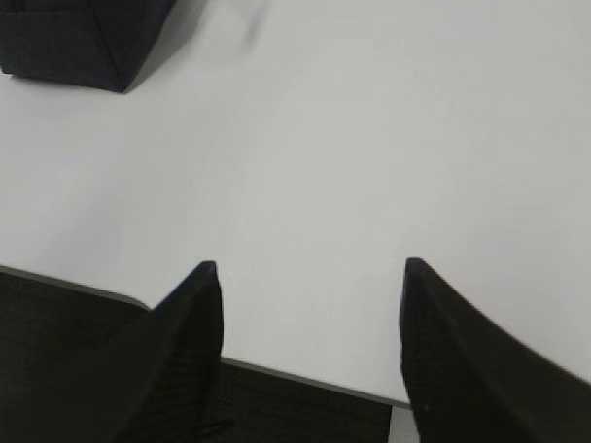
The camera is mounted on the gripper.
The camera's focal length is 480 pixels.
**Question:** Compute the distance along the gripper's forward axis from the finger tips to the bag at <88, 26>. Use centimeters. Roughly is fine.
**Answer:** I'd say 31 centimeters.

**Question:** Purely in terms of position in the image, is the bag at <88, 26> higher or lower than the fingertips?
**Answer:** The bag at <88, 26> is higher in the image.

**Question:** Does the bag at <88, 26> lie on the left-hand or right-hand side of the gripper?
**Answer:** The answer is left.

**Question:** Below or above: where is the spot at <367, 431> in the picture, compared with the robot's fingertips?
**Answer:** In the picture, the spot at <367, 431> is below the robot's fingertips.

